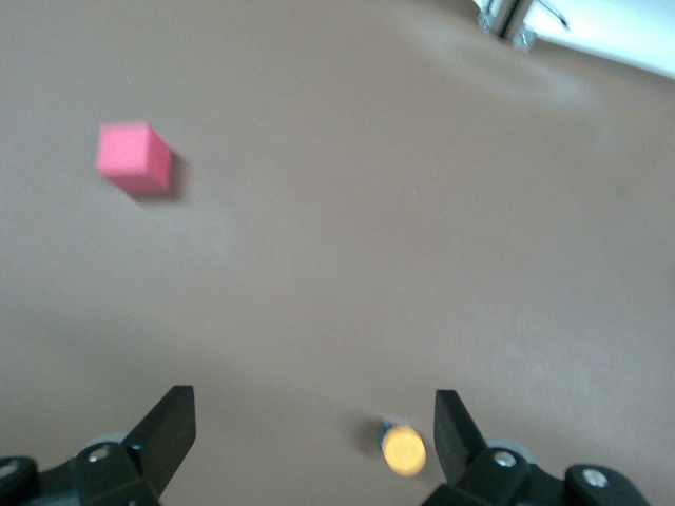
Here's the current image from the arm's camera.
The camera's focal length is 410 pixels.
- I'm wondering how far pixel (469, 433) is from pixel (508, 424). In centimetres, please.
- 38.7 centimeters
- Quick check: how far is pixel (327, 233) from pixel (87, 413)? In centimetres, please.
- 35.1 centimeters
- the depth at pixel (265, 123)? In centimetres, please.
- 54.6 centimeters
- In this image, is pixel (327, 233) over 30 centimeters away from the camera?
- Yes
